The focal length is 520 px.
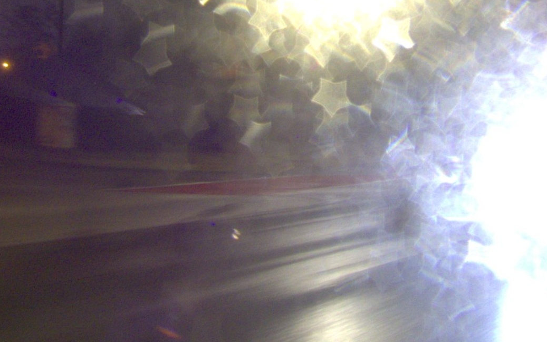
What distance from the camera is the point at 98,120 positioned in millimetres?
27953

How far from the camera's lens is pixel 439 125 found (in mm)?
44559

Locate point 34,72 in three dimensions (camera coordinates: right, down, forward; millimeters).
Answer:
(-15157, -5989, 32310)

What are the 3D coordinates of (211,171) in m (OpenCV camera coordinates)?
(-2.17, -0.01, 18.36)

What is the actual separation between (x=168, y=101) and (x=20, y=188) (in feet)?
48.7

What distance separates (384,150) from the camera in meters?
25.8

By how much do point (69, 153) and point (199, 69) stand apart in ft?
21.5

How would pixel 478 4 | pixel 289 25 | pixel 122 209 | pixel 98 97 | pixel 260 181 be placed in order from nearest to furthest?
1. pixel 122 209
2. pixel 260 181
3. pixel 478 4
4. pixel 98 97
5. pixel 289 25

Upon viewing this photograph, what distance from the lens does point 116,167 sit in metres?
18.8

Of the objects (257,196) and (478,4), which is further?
(478,4)

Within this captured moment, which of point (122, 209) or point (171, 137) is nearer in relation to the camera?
point (122, 209)

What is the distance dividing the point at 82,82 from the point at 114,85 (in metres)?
5.28

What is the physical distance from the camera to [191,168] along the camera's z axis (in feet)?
61.5

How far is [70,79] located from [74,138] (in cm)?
490

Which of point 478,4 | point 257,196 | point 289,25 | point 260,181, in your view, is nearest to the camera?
point 257,196

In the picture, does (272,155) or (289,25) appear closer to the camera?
(272,155)

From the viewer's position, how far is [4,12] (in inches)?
1507

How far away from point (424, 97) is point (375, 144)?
23538mm

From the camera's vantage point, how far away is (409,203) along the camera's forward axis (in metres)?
10.5

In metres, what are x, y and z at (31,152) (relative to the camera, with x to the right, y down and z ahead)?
(-10.12, -0.74, 21.64)

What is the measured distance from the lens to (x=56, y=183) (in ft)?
42.2

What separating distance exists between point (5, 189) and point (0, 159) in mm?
9160

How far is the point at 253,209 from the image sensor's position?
9557 mm
